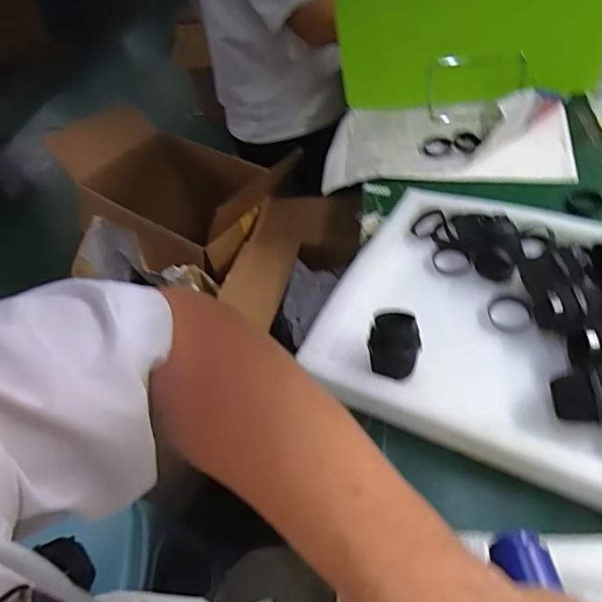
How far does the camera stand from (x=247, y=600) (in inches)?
22.23

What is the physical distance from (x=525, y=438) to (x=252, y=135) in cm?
96.8

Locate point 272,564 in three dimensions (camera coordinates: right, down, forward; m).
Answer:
(-0.029, 0.280, 0.585)

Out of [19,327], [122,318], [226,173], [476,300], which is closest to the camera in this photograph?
[19,327]

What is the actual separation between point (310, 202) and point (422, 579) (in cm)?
87.0

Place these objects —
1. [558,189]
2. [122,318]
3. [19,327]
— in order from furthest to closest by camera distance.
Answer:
[558,189]
[122,318]
[19,327]

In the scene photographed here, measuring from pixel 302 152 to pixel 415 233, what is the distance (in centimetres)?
45.6

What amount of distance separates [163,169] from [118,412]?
121.3 centimetres

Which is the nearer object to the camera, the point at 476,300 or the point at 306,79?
the point at 476,300

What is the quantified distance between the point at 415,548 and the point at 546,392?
11.14 inches

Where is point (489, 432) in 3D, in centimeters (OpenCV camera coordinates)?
(15.5, 10.7, 42.7)

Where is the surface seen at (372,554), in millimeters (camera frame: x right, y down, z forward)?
(31, 107, 228)

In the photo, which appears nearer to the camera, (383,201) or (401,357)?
(401,357)

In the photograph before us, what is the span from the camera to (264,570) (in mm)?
583

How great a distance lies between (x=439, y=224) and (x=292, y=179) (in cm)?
48.2

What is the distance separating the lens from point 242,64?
1.163 meters

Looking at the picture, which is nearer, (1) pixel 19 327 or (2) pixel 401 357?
(1) pixel 19 327

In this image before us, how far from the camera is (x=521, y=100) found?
73.0cm

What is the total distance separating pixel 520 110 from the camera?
73.5cm

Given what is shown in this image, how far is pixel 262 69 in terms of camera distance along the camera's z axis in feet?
3.738

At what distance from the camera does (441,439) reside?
0.455 metres

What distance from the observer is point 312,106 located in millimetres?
1203

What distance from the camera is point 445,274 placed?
57.0cm
